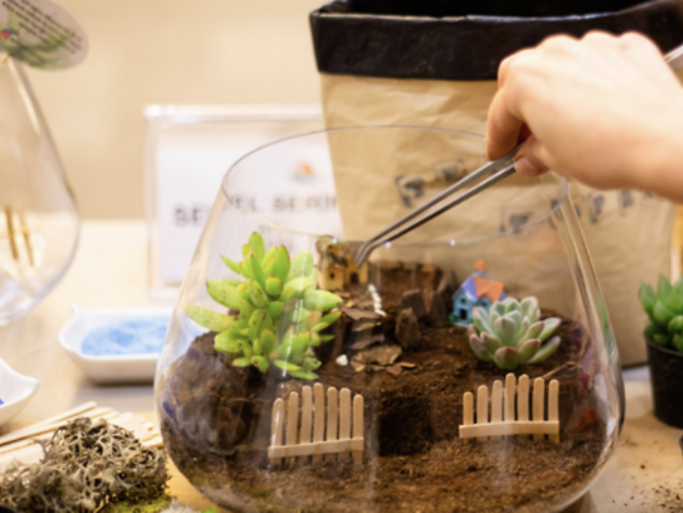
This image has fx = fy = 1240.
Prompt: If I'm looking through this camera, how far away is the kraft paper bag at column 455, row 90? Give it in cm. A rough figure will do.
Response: 78 cm

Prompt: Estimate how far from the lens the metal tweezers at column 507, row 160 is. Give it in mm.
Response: 654 mm

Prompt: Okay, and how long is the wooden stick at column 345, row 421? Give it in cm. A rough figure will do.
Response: 4 cm

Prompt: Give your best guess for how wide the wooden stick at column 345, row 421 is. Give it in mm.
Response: 5 mm

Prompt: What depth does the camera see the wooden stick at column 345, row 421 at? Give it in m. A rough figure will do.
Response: 0.61 m

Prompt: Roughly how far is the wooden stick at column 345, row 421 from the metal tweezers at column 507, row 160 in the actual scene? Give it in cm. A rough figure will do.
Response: 16 cm

